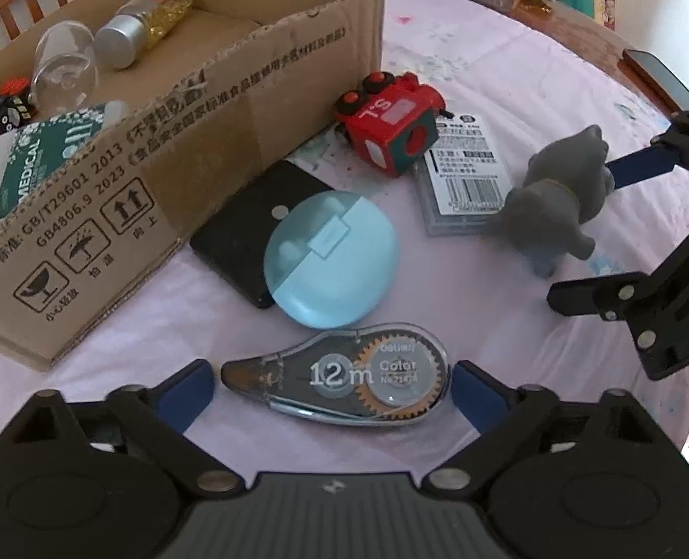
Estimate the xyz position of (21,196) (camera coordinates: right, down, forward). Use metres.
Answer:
(-0.138, -0.035, 0.125)

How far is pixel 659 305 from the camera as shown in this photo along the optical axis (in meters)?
0.107

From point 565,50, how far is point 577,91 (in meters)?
0.079

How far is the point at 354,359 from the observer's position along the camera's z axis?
0.145 metres

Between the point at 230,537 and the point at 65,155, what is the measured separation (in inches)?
6.49

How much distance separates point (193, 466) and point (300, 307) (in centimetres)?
8.7

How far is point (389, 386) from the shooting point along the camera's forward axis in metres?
0.141

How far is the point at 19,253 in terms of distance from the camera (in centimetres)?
10.2

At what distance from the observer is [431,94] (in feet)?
0.595

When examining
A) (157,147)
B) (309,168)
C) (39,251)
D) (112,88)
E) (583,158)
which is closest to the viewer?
(39,251)

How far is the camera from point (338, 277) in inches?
5.83

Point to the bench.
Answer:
[497,48]

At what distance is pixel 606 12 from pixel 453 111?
94.3 centimetres

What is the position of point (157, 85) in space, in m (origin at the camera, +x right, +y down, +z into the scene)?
(-0.127, -0.131, 0.223)

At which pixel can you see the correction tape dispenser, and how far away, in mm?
[346,382], 141 mm

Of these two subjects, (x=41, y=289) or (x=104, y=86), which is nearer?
(x=41, y=289)

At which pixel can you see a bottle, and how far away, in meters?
[145, 22], 0.220 meters

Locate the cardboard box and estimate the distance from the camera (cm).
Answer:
(211, 128), 14.4 cm

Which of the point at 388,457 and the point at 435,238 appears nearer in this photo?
the point at 388,457

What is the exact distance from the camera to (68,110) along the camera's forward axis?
20.1 centimetres

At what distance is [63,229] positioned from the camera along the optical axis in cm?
11.4
